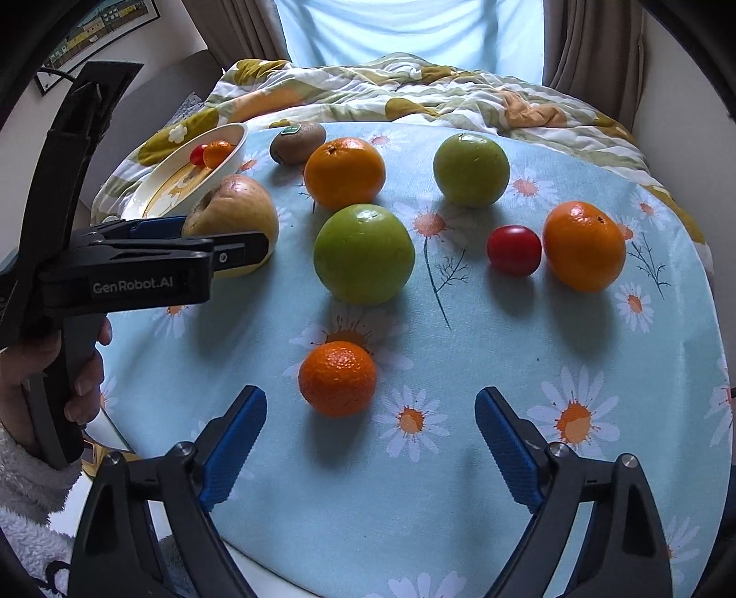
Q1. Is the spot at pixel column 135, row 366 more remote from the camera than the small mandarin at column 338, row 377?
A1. yes

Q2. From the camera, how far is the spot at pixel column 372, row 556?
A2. around 0.100 m

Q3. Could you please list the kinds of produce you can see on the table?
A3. Orange citrus fruits, green round fruits, a small red fruit, a brown kiwi-like fruit and a large pale yellowish-brown round item

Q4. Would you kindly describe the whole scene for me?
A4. Several round fruits are spread out on a table with a light blue, daisy-patterned cloth, and a dish with more small items sits at the back left. A hand on the left holds a black gripper, and another gripper's jaws show at the bottom. Behind the table are a patterned bedspread and a window with curtains.

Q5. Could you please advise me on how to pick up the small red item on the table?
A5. Close the gripper around it gently, as it looks smooth and round and could roll away or bruise if squeezed hard.

